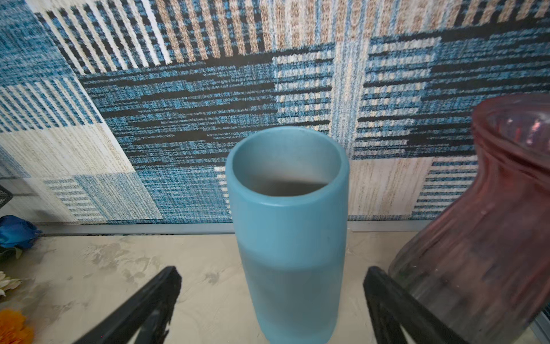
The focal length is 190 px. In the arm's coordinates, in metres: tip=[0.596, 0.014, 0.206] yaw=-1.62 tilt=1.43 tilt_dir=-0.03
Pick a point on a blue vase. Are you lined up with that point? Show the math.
Blue vase: at (285, 238)
Where the gripper would land if it went straight down: below the picture
Error right in the picture ≈ 0.010 m
Error up in the picture ≈ 0.015 m
Picture right, in the arm's axes = (cos(yaw), sin(yaw)) = (cos(-1.62), sin(-1.62)) = (-0.049, -0.999)
Picture up, in the arm's axes = (-sin(yaw), cos(yaw)) = (0.999, -0.049)
Move = error right * picture right + error up * picture up = 0.010 * (-0.049, -0.999) + 0.015 * (0.999, -0.049) = (0.014, -0.011) m
Target = tip + move = (0.596, 0.014) + (0.014, -0.011) = (0.610, 0.003) m
Distance to move = sqrt(0.014^2 + (-0.011)^2) = 0.018 m
Lined up (within 0.02 m)? 0.018 < 0.02, so yes
